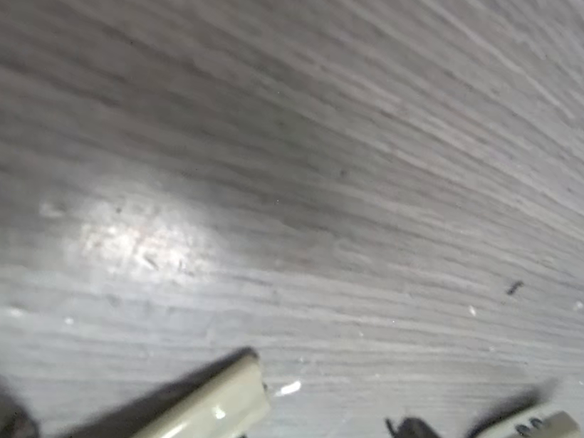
**What's the camera's distance to point (405, 171)? Measure in millimetres. Reply in plain English.**
Depth: 107 mm.

**Which one is more in the foreground, point (489, 117) or point (70, 226)? Reply in plain English.**
Pretty sure it's point (70, 226).

**Depth check: is point (200, 310) in front of point (55, 238) from the camera's point of view? True or false?**
false

**Give me the depth of point (71, 154). Measure in millimetres. Reply in plain English.**
About 66 mm from the camera.

**Estimate the distance from the camera to point (178, 407). Measure in millimetres. Reply in plain English.**
That's 111 mm.

**Report the point-to-point distance between point (200, 310) and point (489, 117). Measure in millimetres. Reply in plain English.**
About 73 mm.

